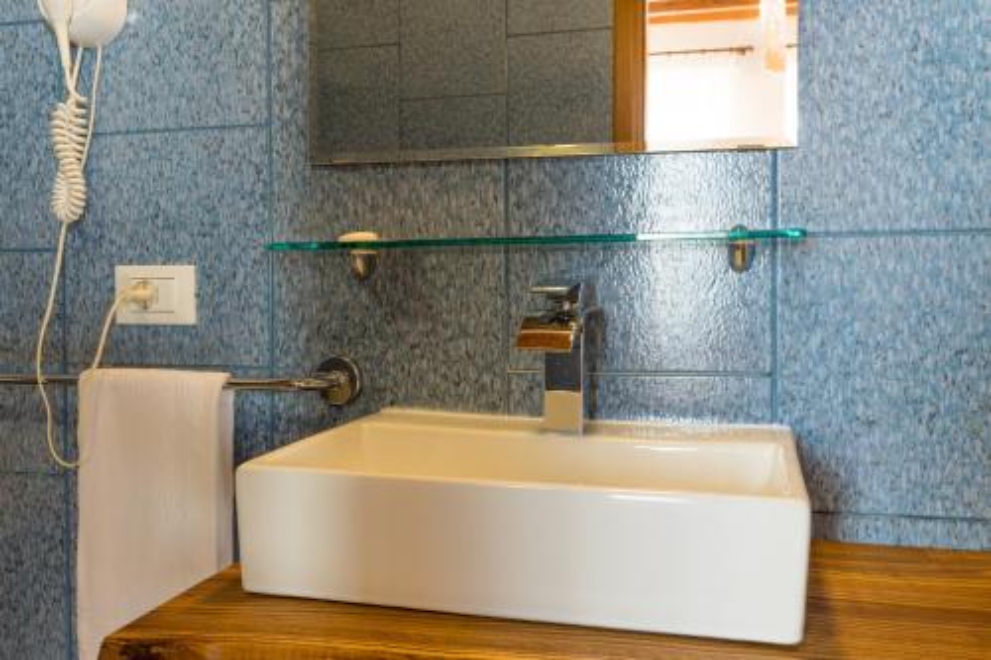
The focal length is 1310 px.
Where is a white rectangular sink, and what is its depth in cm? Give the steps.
Position in the image: (536, 522)
Opposite edges: (238, 506), (805, 538)
Apparent size = sqrt((805 - 238)^2 + (538 - 506)^2) = 568 px
Actual size: about 59.4 cm
Depth = focal length * actual size / apparent size = 1310 * 59.4 / 568 = 137.0 cm
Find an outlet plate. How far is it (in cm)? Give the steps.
Position in the image: (165, 298)
Opposite edges: (115, 294), (195, 296)
Apparent size = sqrt((195 - 115)^2 + (296 - 294)^2) = 80 px
Actual size: about 11.1 cm
Depth = focal length * actual size / apparent size = 1310 * 11.1 / 80 = 181.8 cm
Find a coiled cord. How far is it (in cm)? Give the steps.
Position in the image: (66, 211)
Opposite edges: (54, 460), (82, 48)
Apparent size = sqrt((82 - 54)^2 + (460 - 48)^2) = 413 px
Actual size: about 57.5 cm
Depth = focal length * actual size / apparent size = 1310 * 57.5 / 413 = 182.4 cm
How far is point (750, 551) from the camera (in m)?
1.31
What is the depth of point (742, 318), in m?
1.65
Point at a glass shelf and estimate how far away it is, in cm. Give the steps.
Position in the image: (546, 240)
Opposite edges: (268, 248), (807, 232)
Apparent size = sqrt((807 - 268)^2 + (248 - 232)^2) = 539 px
Actual size: about 63.5 cm
Depth = focal length * actual size / apparent size = 1310 * 63.5 / 539 = 154.3 cm
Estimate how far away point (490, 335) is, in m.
1.73
